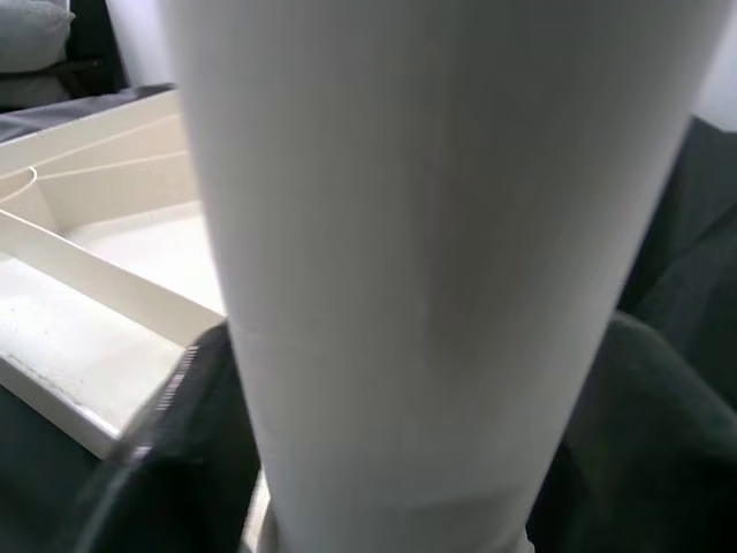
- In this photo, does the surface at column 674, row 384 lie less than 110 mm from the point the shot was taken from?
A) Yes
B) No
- A
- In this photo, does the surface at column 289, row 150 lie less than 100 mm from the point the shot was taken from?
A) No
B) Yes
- B
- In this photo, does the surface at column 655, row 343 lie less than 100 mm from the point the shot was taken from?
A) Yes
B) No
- A
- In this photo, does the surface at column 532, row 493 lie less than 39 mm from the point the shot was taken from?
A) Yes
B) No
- B
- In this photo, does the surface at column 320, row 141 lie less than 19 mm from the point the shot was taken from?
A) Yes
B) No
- B
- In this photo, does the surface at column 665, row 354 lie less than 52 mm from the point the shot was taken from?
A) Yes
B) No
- B
